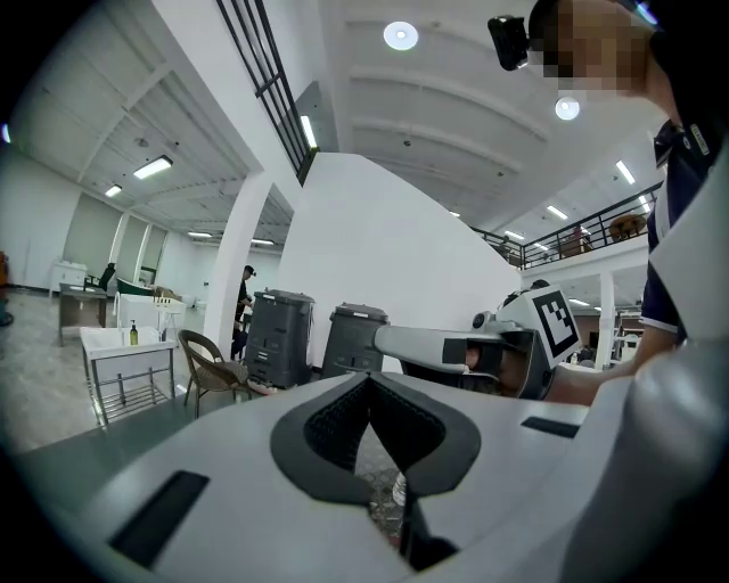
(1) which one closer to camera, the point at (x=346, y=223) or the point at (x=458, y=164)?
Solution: point at (x=346, y=223)
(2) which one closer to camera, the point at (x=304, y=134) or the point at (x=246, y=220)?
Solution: point at (x=246, y=220)
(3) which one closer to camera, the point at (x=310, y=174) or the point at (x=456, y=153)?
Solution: point at (x=310, y=174)
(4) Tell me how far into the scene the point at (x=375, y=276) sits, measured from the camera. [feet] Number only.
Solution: 7.6
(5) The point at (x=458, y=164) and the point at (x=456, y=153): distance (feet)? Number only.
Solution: 1.5
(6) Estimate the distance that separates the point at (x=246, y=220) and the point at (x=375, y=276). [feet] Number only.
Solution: 5.5
